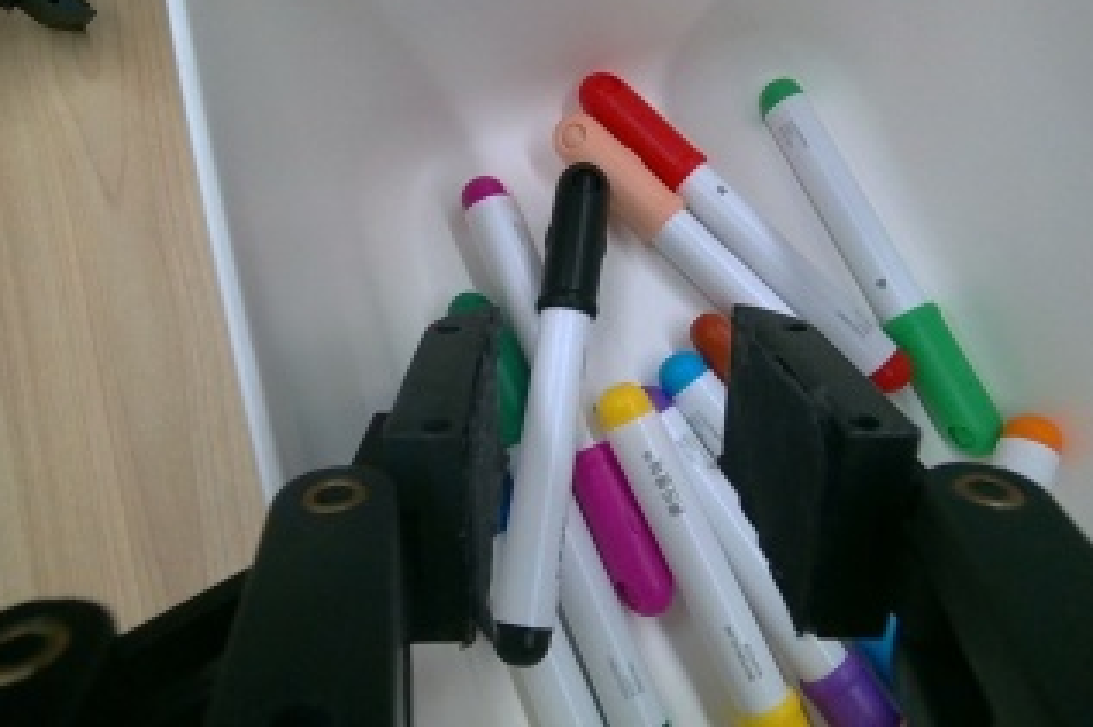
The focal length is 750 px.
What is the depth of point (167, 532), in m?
0.213
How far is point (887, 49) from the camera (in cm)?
21.9
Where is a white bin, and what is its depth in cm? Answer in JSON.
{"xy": [1025, 46], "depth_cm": 18.2}
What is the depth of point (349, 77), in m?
0.185
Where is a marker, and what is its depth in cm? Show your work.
Position in the image: (956, 397)
Endpoints: (770, 82), (986, 451)
Span in pixels = sqrt((986 - 770)^2 + (451 - 82)^2) = 428 px
Physical span: about 13.2 cm
Depth = focal length * physical span / span in pixels = 750 * 13.2 / 428 = 23.1 cm
